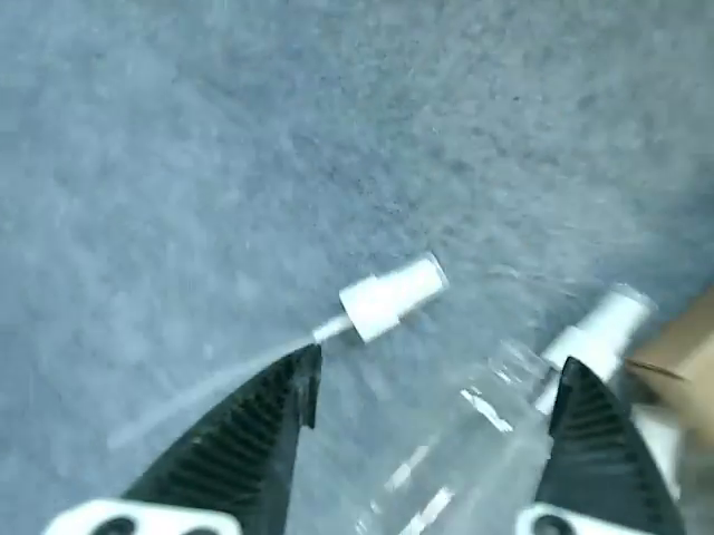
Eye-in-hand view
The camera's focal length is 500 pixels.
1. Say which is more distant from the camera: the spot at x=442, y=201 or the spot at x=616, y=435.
spot at x=442, y=201
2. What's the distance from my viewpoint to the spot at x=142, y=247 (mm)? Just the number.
231
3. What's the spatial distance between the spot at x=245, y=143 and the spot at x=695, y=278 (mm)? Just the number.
195
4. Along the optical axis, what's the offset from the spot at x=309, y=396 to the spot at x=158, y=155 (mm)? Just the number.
118
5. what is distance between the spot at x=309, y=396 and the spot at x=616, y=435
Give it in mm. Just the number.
62
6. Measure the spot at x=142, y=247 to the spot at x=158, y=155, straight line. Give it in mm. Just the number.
43
